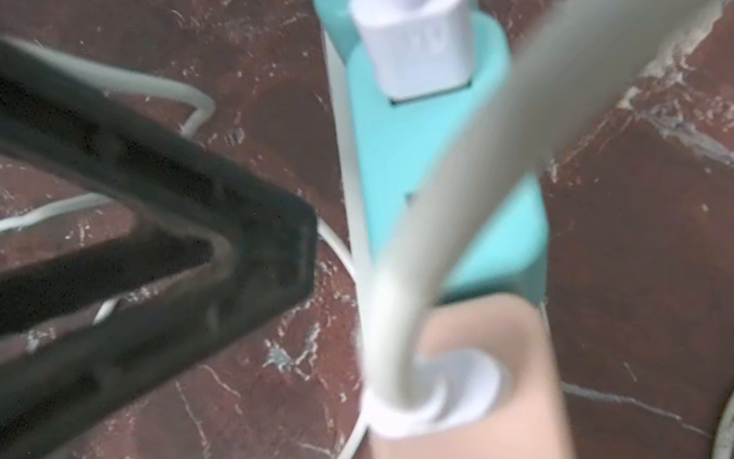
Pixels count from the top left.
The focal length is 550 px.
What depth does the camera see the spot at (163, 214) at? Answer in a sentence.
The distance from the camera to the spot at (163, 214) is 77 mm.
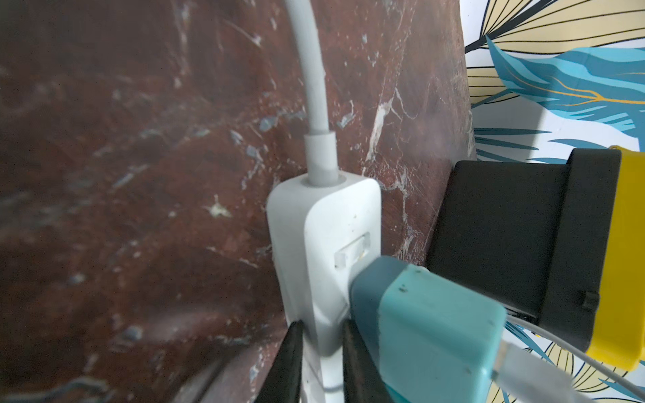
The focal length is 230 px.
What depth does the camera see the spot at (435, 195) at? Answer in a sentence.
The distance from the camera to the spot at (435, 195) is 259 mm.
